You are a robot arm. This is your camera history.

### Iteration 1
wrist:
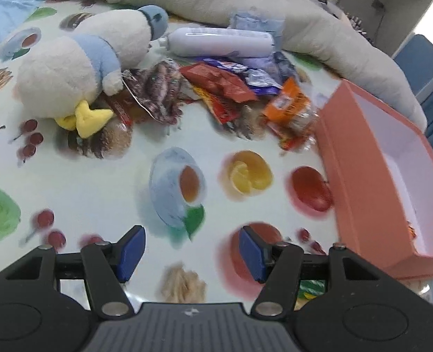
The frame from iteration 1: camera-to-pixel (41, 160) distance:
25.6 cm.
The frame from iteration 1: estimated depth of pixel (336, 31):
66.8 cm.

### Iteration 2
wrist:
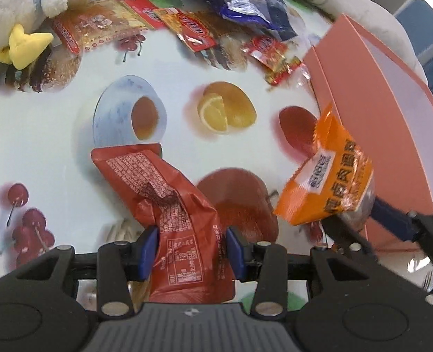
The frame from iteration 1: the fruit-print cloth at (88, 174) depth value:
27.3 cm.

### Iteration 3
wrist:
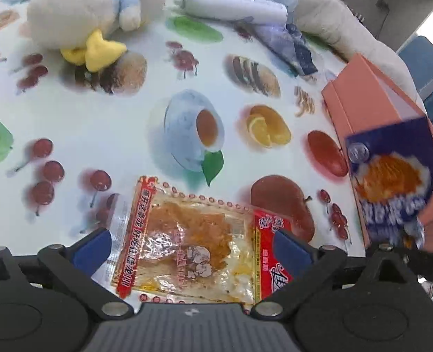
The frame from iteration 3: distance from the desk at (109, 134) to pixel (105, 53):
8.7 cm.
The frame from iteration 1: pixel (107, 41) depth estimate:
27.7 cm.
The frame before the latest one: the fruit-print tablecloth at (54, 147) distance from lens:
18.6 cm.
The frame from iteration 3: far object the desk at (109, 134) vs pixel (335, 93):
Pixel (335, 93).
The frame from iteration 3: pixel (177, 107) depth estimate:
28.2 cm.
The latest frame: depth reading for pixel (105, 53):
22.8 cm.
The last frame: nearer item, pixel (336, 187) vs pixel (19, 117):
Pixel (19, 117).
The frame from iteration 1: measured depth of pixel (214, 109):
40.2 cm.
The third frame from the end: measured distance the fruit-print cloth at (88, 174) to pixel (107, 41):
17.1 cm.
